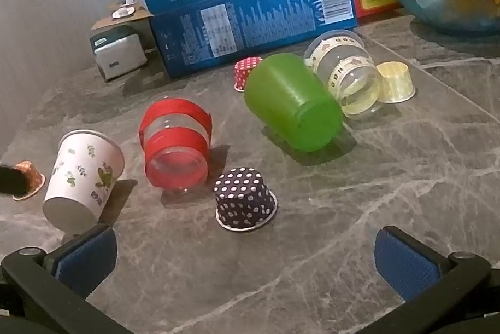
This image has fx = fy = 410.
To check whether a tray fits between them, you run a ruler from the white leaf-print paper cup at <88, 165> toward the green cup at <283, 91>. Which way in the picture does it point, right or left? right
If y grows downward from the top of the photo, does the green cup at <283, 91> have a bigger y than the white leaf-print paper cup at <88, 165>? no
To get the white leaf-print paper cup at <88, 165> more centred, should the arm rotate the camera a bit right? no
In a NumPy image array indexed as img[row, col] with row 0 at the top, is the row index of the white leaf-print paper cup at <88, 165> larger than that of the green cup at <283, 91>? yes
